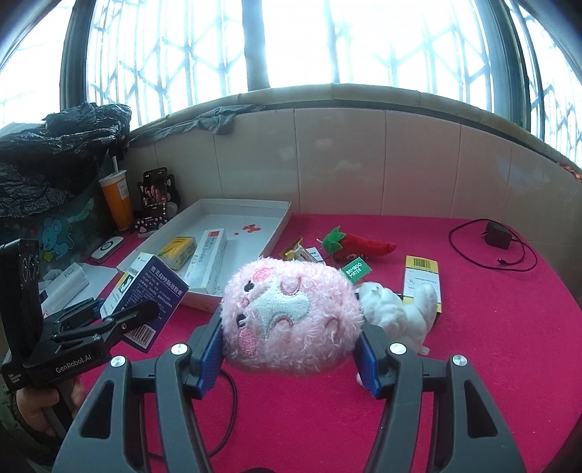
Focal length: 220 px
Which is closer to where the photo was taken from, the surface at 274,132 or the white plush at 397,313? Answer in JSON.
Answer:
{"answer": "white plush at 397,313"}
